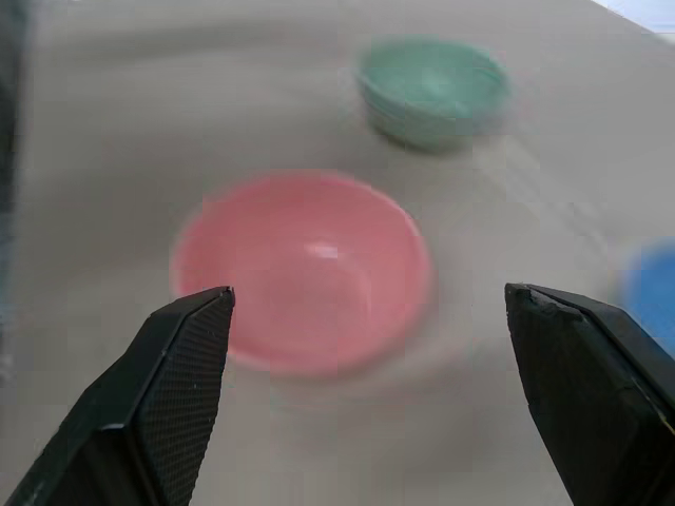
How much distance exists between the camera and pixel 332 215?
0.27m

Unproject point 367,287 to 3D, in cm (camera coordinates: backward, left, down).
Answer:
(-27.1, -2.4, 2.3)

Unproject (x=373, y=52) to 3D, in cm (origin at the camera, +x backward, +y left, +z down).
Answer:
(-37.7, -3.9, -18.1)

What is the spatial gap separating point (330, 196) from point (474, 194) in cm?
14.7

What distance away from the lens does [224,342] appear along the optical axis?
0.10 meters

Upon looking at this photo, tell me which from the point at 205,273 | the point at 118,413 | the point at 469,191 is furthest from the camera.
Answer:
the point at 469,191

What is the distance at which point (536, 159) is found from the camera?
1.241ft

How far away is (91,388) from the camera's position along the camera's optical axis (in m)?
0.06

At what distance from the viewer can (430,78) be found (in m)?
0.40

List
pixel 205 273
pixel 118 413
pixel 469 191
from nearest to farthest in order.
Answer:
pixel 118 413 < pixel 205 273 < pixel 469 191

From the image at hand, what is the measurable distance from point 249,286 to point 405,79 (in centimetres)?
26.1

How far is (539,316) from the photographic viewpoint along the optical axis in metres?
0.08

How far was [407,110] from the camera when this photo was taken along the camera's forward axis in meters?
0.33

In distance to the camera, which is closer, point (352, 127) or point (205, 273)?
point (205, 273)

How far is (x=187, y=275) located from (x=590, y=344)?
18.6 cm

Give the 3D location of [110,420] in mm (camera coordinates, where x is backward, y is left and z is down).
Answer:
(-56, 30, 23)

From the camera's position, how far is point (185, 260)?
0.21m

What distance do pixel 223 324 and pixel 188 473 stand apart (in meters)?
0.03

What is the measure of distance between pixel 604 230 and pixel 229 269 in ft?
0.95

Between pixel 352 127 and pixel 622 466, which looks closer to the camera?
pixel 622 466

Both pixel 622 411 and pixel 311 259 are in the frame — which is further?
pixel 311 259

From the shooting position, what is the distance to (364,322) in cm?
25.8

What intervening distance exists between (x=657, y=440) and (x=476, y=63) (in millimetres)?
402
